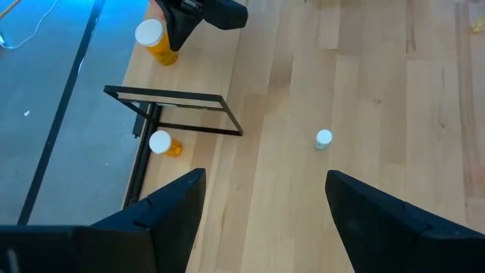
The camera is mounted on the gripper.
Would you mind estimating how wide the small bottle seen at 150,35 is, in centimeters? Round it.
4 centimeters

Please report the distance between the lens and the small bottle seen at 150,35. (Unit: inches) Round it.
15 inches

